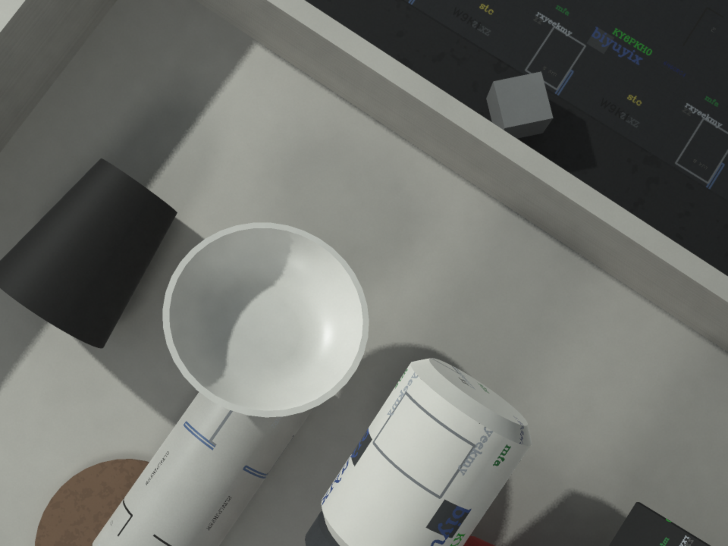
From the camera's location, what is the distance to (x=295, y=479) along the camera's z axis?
1.520ft

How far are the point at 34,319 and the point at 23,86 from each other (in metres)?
0.129

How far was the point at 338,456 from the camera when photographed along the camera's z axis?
0.465 metres

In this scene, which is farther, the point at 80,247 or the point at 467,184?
the point at 467,184

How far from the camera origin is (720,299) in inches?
16.01

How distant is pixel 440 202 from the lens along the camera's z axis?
48.5 cm

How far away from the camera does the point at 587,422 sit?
46.8 cm

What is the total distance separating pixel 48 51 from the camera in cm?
47.0

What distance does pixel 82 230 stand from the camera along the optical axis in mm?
419

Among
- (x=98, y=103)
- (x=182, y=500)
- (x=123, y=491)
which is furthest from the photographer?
(x=98, y=103)

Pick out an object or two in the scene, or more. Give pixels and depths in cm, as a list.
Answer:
- bowl [265,319]: 41.8 cm

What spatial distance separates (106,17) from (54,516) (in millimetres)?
284

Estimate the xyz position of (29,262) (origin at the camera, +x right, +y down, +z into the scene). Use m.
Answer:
(-0.163, -0.005, 0.415)

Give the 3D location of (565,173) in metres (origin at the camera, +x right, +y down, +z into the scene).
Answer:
(0.098, -0.048, 0.413)

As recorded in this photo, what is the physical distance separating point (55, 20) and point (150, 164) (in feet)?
0.299

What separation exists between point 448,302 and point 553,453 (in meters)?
0.100

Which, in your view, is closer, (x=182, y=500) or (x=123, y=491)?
(x=182, y=500)

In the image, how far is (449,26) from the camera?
116.8cm
